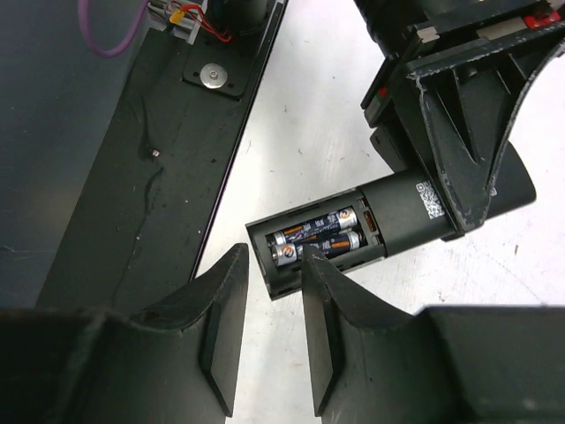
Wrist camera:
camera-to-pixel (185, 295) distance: 0.090 meters.
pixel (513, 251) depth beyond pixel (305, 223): 0.235 meters.
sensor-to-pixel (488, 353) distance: 0.032 meters.
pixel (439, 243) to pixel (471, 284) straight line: 0.060 meters.
